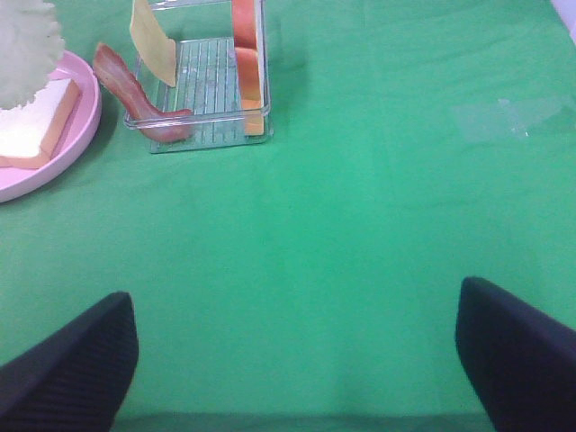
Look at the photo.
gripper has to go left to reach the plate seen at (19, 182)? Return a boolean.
True
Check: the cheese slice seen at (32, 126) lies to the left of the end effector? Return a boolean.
True
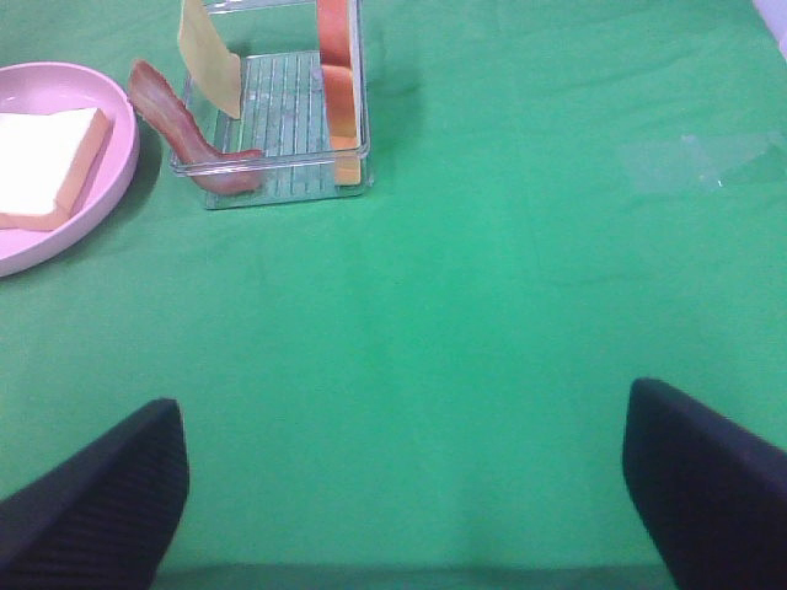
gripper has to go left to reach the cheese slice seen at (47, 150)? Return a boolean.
True
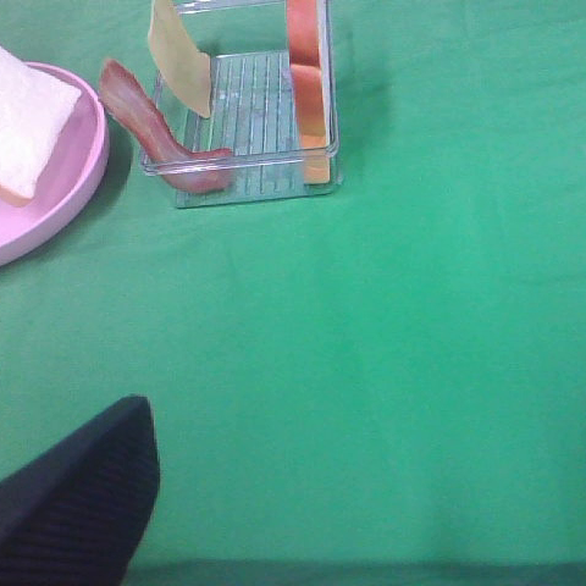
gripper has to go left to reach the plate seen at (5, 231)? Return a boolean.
True
